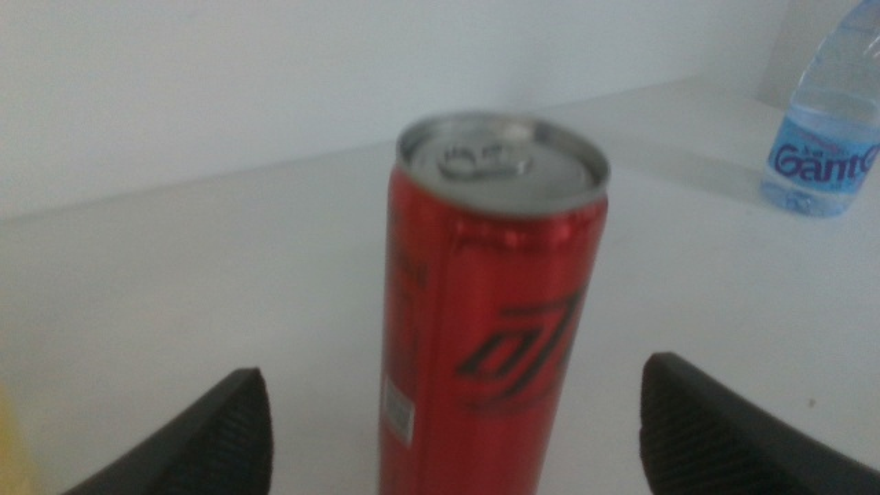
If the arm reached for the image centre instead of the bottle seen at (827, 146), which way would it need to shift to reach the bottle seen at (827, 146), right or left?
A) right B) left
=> A)
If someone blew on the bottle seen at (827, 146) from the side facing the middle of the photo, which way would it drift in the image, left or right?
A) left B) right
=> B)
